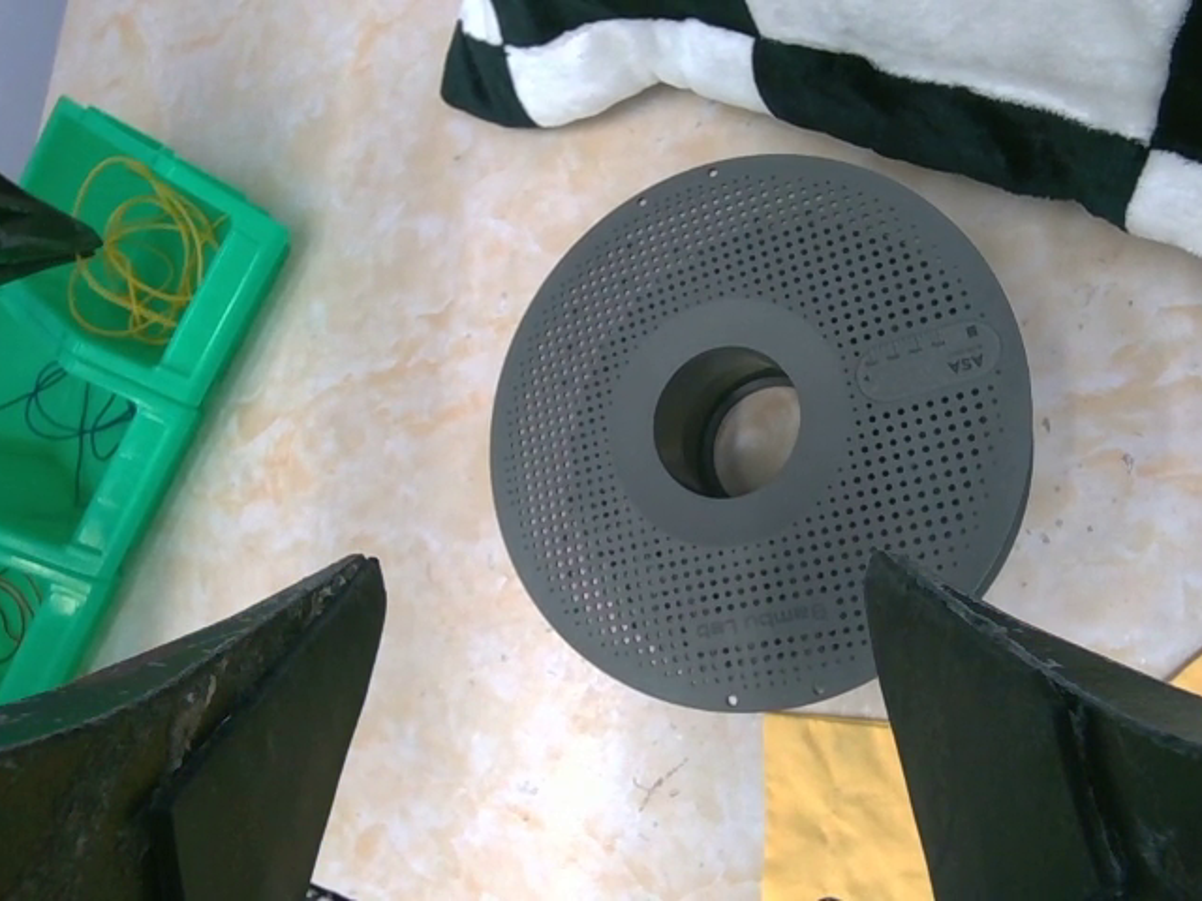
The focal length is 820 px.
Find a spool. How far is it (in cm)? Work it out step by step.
Pixel: (900, 472)
Opposite edges: (537, 607), (981, 255)
Apparent size = √((981 − 537)² + (607 − 255)²) = 567 px
Real size ≈ 19.8 cm
Depth = focal length × real size ÷ apparent size = 820 × 19.8 ÷ 567 = 28.6 cm
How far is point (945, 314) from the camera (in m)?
0.260
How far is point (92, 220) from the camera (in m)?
0.519
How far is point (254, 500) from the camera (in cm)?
48.3
